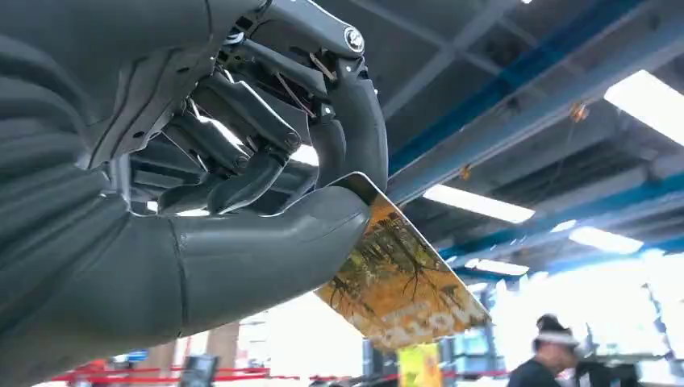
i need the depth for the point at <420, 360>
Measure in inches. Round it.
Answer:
Measured from the camera, the point at <420, 360> is 19 in away.
